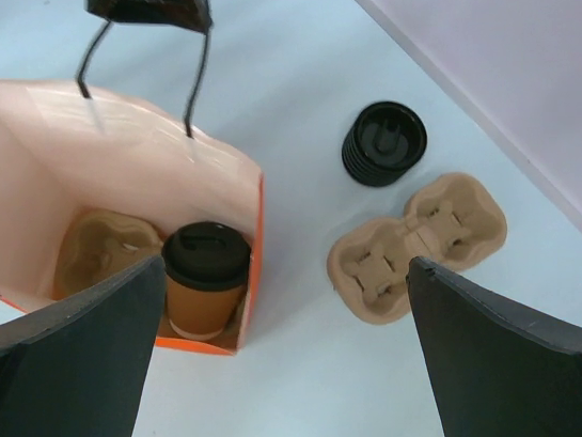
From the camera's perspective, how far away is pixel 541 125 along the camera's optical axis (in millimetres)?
541

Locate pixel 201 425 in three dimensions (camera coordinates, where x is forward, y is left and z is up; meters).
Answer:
(0.450, 0.097, -0.225)

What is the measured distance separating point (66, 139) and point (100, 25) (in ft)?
1.126

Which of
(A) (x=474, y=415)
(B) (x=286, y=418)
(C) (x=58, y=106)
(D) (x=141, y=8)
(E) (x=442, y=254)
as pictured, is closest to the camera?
(A) (x=474, y=415)

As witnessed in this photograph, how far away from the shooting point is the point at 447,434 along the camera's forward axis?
114mm

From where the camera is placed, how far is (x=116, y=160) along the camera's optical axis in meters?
0.349

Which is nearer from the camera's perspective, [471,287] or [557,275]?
[471,287]

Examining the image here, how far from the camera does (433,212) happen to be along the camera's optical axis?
20.30 inches

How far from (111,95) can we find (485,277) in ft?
1.533

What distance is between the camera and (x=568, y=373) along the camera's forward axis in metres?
0.064

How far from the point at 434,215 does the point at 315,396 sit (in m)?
0.258

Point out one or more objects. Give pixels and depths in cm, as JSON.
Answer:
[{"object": "lidded cup", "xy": [206, 280], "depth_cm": 40.6}, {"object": "carrier", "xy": [104, 252], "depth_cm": 47.6}]

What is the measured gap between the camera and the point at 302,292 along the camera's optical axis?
50.0cm

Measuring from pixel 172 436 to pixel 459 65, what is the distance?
1.967 ft

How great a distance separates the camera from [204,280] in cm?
40.5

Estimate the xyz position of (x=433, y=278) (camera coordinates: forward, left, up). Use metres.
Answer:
(0.125, -0.042, -0.018)

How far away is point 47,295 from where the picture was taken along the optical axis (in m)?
0.443

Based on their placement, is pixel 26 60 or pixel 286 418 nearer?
pixel 286 418
